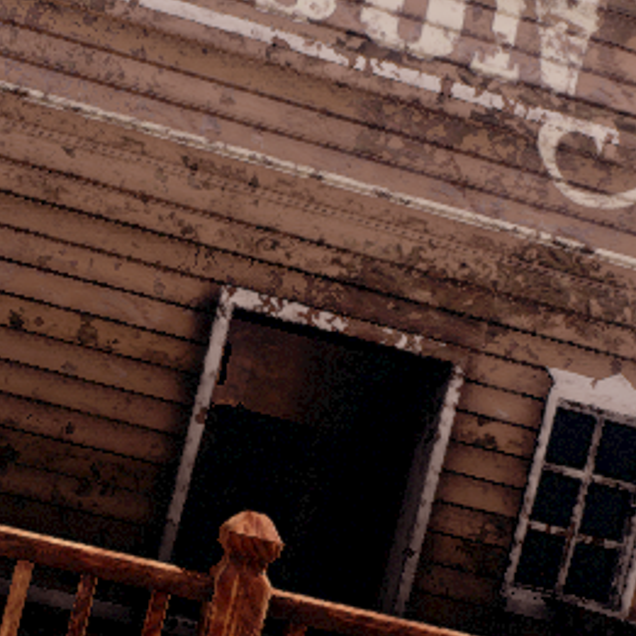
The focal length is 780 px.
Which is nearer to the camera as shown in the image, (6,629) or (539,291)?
(6,629)

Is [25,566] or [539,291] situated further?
[539,291]

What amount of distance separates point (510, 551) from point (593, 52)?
352cm

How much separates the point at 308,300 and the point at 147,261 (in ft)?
3.68

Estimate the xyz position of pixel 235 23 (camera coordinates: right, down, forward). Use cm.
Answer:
(-62, -191, 565)

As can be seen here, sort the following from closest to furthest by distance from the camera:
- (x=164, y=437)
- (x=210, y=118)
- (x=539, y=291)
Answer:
1. (x=164, y=437)
2. (x=210, y=118)
3. (x=539, y=291)

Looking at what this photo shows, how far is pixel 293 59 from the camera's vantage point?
18.8ft

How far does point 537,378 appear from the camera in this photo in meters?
5.91

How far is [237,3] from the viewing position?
225 inches

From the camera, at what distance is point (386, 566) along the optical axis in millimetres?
5549

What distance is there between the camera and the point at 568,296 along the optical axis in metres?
6.06

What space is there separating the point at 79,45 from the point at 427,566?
4.23 m

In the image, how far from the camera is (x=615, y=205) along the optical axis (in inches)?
247

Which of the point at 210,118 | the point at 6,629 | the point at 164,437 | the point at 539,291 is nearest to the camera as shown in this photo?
the point at 6,629

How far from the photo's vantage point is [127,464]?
16.4 ft

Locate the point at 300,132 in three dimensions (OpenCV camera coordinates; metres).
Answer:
(-0.18, -1.20, 5.67)

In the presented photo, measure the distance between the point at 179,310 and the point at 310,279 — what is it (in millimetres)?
928

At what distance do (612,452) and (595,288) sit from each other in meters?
6.97

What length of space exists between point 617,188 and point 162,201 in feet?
10.5

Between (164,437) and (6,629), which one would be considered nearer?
(6,629)

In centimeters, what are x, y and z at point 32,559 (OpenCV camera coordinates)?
(-75, 63, 189)

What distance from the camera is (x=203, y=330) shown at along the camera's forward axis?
17.3 feet

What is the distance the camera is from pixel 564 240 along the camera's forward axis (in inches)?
241
